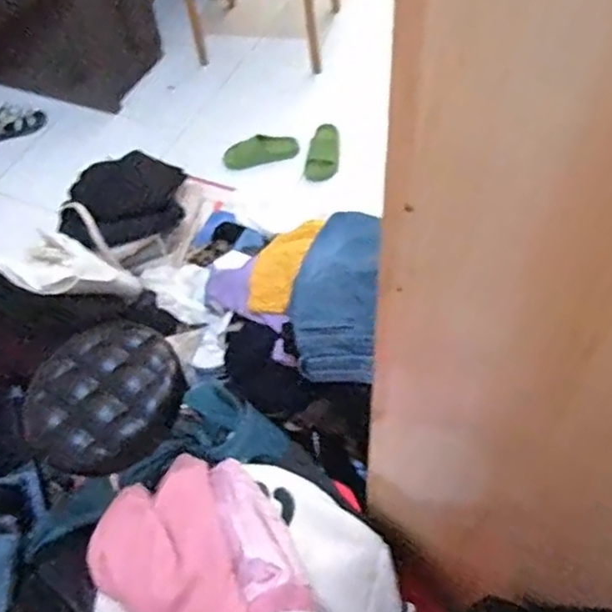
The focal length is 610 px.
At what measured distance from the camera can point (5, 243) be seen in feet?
6.705

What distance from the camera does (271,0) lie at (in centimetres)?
234.5

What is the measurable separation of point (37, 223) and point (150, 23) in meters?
0.845

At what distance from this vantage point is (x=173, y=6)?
216.7 centimetres

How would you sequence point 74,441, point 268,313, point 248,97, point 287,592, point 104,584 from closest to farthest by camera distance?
1. point 287,592
2. point 104,584
3. point 74,441
4. point 268,313
5. point 248,97

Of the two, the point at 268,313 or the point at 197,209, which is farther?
the point at 197,209

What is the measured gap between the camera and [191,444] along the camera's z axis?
1.362 meters

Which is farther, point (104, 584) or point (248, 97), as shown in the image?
point (248, 97)

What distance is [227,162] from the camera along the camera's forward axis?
1898 mm

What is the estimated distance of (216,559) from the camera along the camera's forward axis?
0.865 meters

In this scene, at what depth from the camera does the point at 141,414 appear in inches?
45.77

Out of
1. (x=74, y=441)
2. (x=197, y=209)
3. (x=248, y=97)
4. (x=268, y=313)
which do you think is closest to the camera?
(x=74, y=441)

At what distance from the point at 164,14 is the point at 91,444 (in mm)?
1719

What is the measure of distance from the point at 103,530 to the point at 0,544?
0.313m

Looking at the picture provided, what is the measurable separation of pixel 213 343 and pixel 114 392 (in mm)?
341

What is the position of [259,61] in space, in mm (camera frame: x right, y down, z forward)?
(-177, -923, 2206)

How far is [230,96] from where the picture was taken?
2075 mm

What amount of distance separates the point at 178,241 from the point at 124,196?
0.195 meters

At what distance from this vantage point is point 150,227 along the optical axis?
1.648m

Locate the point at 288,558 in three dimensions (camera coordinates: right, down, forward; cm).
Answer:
(-2.5, 33.1, 83.9)

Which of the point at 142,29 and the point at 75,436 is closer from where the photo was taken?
the point at 75,436

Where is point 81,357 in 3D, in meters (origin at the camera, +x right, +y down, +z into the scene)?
(-0.453, 0.100, 1.222)

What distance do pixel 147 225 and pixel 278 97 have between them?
0.722 m
